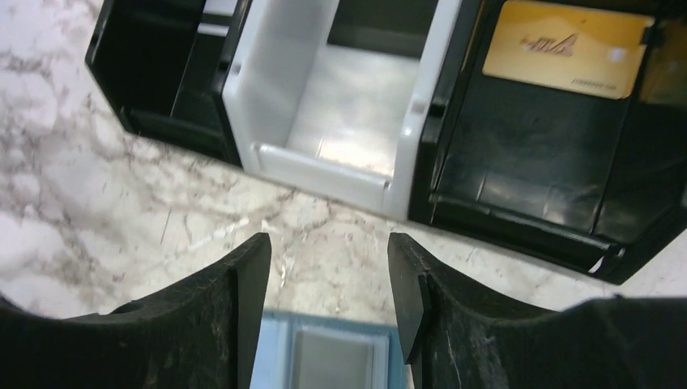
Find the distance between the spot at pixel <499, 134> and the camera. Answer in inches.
It's 9.3 in away.

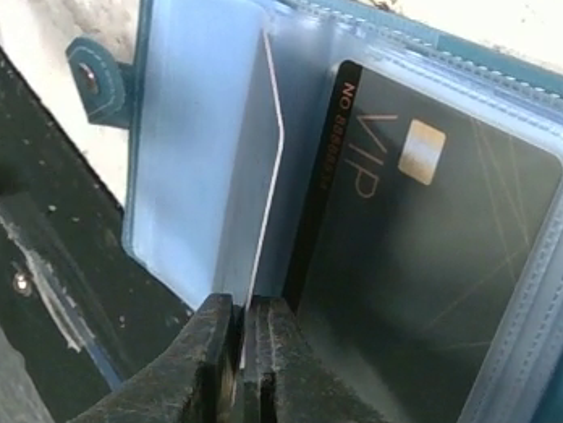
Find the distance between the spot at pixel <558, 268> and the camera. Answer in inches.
It's 4.8 in away.

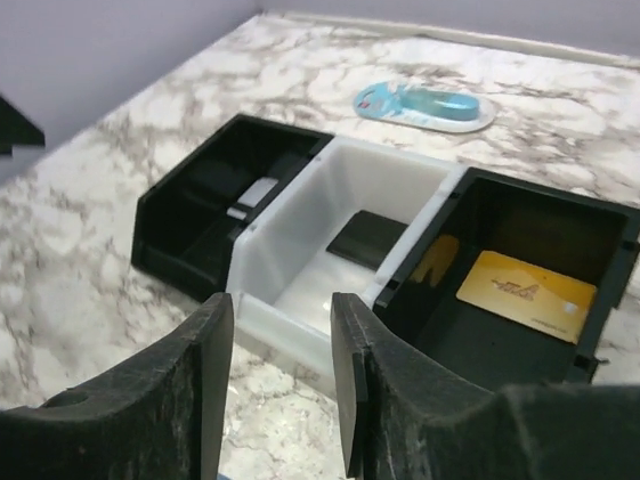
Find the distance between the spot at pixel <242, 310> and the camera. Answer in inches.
It's 14.8 in away.

